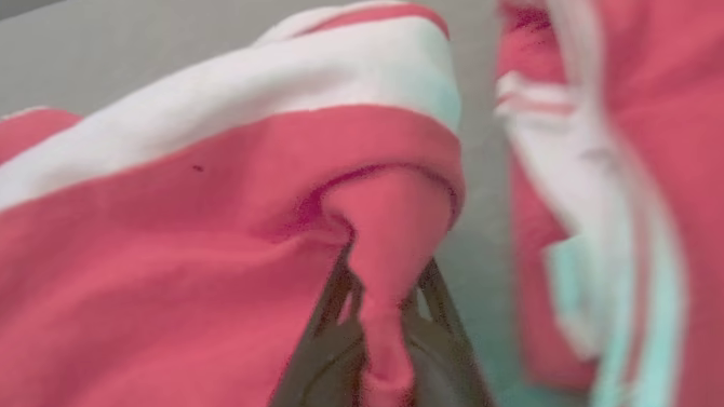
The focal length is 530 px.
**Where along the depth axis is the point at 120,67, counting from the camera? (Unit: centimetres)**
24 centimetres or so.

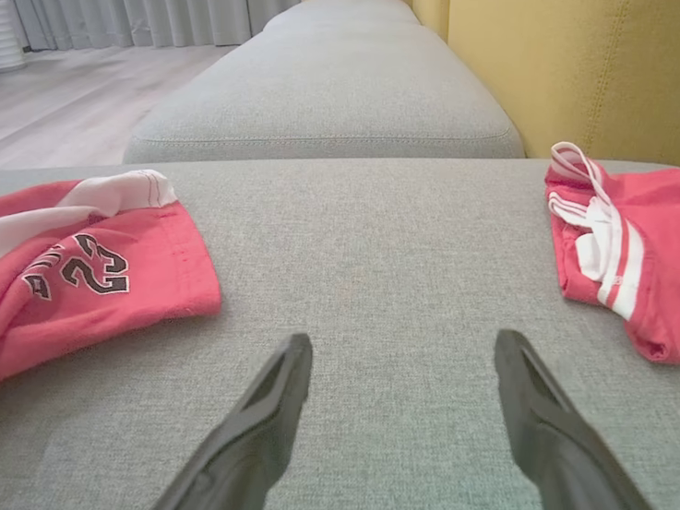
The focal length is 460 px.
**Where along the depth axis is the point at 617,55, counting from the camera? (Unit: centimetres)**
49 centimetres or so.

